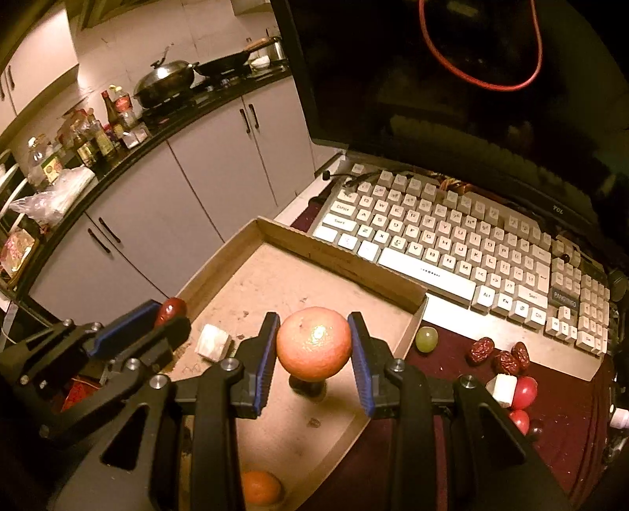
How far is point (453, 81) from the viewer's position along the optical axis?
159mm

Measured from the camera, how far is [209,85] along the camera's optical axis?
82.9 cm

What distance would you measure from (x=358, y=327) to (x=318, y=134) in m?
0.30

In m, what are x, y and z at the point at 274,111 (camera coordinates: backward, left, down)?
(-1.014, 0.180, -0.720)

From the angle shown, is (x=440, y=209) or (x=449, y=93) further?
(x=440, y=209)

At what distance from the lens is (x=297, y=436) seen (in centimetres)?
16.1

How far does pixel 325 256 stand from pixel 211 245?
94.8 cm

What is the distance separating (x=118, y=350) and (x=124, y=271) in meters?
0.86

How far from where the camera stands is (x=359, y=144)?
29.8cm

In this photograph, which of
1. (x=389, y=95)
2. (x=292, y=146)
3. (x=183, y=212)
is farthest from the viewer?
(x=292, y=146)

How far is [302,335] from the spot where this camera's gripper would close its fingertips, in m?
0.03

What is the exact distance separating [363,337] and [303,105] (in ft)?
1.00

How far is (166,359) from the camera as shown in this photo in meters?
0.10

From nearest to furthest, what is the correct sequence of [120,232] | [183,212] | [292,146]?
[120,232], [183,212], [292,146]

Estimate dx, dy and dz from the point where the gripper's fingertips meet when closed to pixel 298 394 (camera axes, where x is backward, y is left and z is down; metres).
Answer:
(-0.055, 0.012, 0.079)

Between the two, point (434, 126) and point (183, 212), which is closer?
point (434, 126)

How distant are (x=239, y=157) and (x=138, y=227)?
0.53 meters

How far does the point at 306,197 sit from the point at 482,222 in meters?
1.29

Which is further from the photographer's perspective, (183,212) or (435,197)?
(183,212)

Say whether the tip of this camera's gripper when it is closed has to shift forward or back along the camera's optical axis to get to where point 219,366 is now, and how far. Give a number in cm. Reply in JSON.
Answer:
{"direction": "back", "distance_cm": 5.4}

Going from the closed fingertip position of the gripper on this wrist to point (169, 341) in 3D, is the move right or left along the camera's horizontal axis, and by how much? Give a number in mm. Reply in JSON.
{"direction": "left", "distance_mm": 76}

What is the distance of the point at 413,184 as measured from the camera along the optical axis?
0.845ft

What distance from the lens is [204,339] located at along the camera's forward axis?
0.638ft

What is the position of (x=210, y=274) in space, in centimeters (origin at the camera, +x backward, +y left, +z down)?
(-24.6, 11.0, 1.6)

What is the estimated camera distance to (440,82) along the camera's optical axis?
168mm

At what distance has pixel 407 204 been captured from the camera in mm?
251

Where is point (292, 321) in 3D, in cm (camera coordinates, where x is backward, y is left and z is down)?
(-10.6, 0.8, 2.8)
